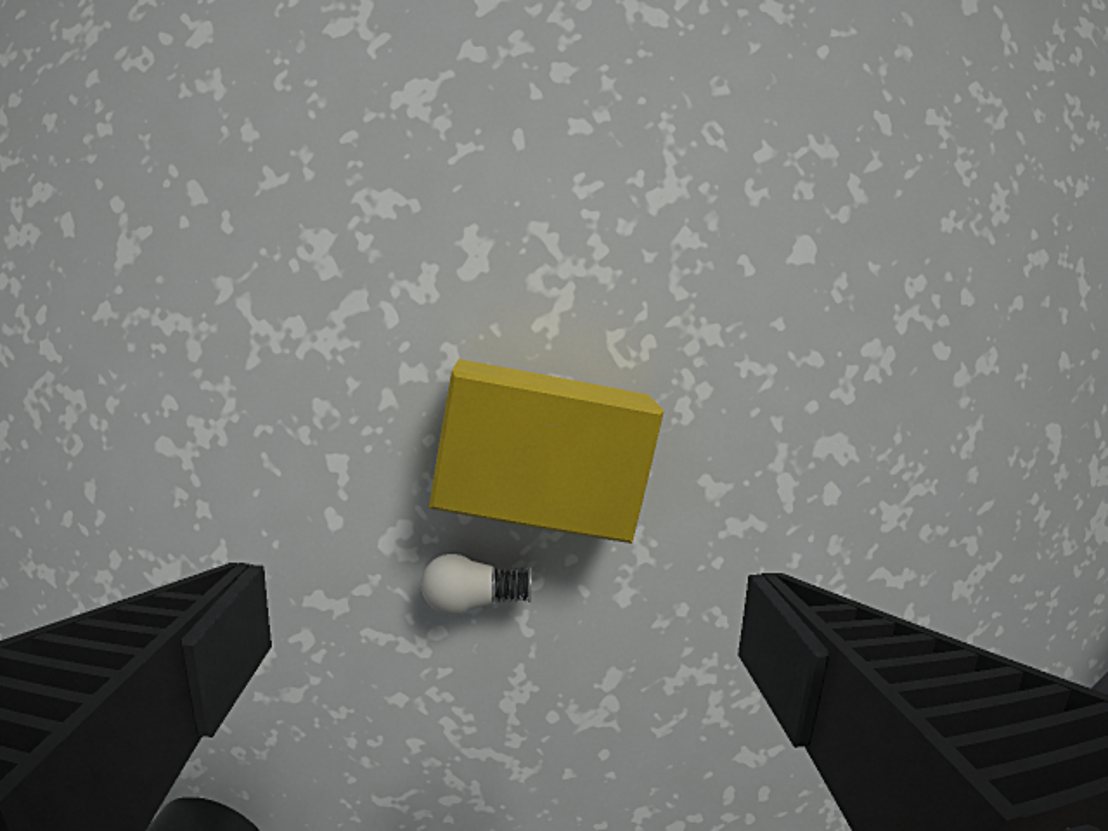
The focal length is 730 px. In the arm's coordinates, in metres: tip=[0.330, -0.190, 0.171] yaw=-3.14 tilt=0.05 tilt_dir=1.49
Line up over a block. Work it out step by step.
Block: pixel (544, 450)
Where the gripper would land: (509, 462)
Offset right in the image ≈ 0.009 m
Offset up in the image ≈ 0.003 m
Image right, in the arm's axes = (cos(yaw), sin(yaw)) = (cos(-3.14), sin(-3.14)) = (-1.000, -0.002)
Image up, in the arm's axes = (-sin(yaw), cos(yaw)) = (0.002, -1.000)
Move = offset right * image right + offset up * image up = 0.009 * (-1.000, -0.002) + 0.003 * (0.002, -1.000) = (-0.009, -0.003) m
Goal = tip + move = (0.330, -0.190) + (-0.009, -0.003) = (0.321, -0.193) m
Length of the move = sqrt((-0.009)^2 + (-0.003)^2) = 0.009 m
Already lined up (within 0.02 m)? 0.009 < 0.02, so yes
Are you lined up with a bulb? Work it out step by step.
Bulb: pixel (470, 584)
Where the gripper would land: (509, 462)
Offset right in the image ≈ -0.011 m
Offset up in the image ≈ -0.041 m
Image right, in the arm's axes = (cos(yaw), sin(yaw)) = (cos(-3.14), sin(-3.14)) = (-1.000, -0.002)
Image up, in the arm's axes = (-sin(yaw), cos(yaw)) = (0.002, -1.000)
Move = offset right * image right + offset up * image up = -0.011 * (-1.000, -0.002) + (-0.041) * (0.002, -1.000) = (0.011, 0.041) m
Goal = tip + move = (0.330, -0.190) + (0.011, 0.041) = (0.341, -0.149) m
Length of the move = sqrt(0.011^2 + 0.041^2) = 0.042 m
Lined up (within 0.02 m)? 0.042 >= 0.02, so no
